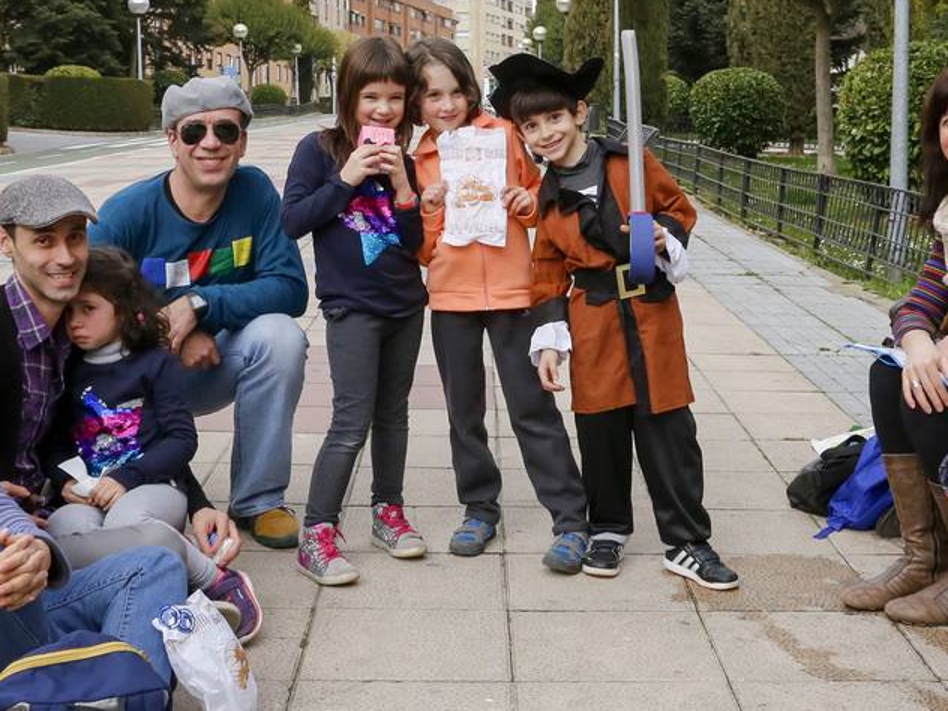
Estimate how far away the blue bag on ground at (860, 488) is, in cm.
527.7
